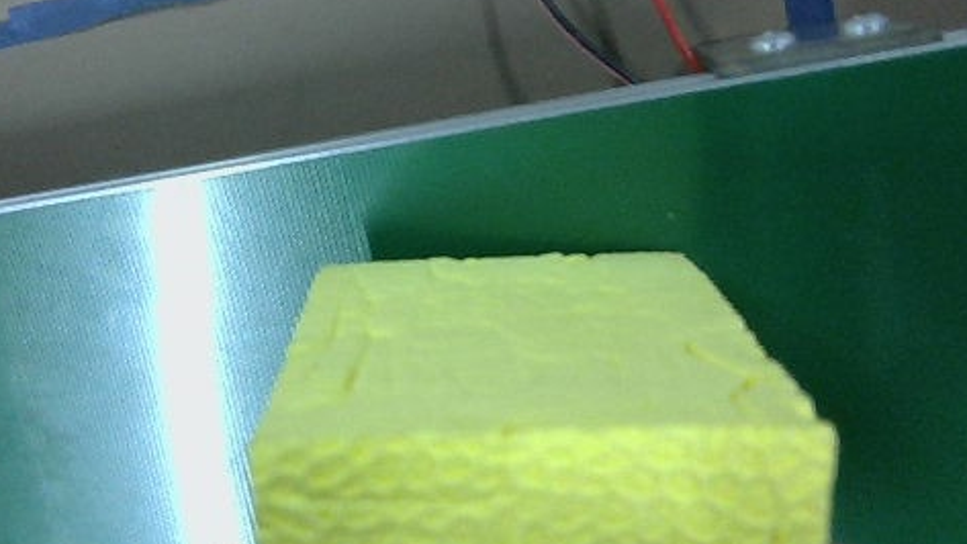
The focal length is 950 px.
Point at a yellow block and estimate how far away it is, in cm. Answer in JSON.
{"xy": [546, 446], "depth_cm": 10.4}
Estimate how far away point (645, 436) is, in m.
0.10
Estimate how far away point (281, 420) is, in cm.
11.0
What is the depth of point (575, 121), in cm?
15.6
